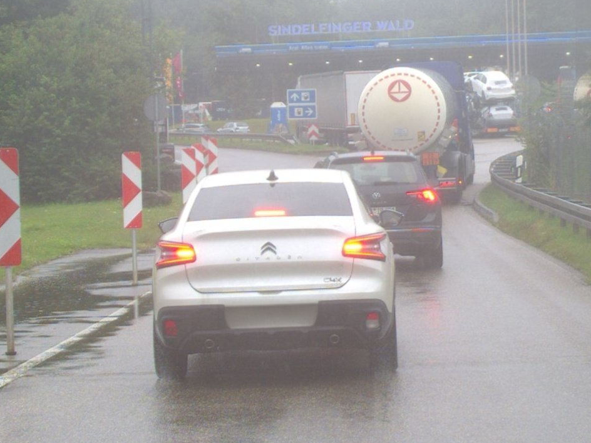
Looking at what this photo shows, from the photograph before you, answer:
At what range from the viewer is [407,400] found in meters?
14.4

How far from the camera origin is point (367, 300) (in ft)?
47.4

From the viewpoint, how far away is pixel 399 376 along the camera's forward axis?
14595 mm

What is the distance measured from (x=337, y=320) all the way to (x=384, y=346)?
36 cm

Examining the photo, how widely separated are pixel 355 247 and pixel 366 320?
50 centimetres

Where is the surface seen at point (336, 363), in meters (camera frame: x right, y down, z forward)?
(0.28, 0.95, 14.50)

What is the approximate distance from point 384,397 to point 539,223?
25703 mm

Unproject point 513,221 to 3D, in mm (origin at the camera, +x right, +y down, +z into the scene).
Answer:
(4321, -1, 42468)

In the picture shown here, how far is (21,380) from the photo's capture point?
1611cm

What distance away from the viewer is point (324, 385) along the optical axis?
14493mm

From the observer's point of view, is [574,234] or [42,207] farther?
[574,234]

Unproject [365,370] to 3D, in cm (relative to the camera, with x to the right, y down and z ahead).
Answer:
(47, 100, 1444)

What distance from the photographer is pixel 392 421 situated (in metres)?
14.4

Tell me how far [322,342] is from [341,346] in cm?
19

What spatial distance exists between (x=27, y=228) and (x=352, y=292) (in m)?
4.75

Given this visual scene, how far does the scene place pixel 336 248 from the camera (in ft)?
47.6

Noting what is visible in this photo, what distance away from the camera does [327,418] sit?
14.3 m

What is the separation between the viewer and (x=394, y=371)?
14.5 meters

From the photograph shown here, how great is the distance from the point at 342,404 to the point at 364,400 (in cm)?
19
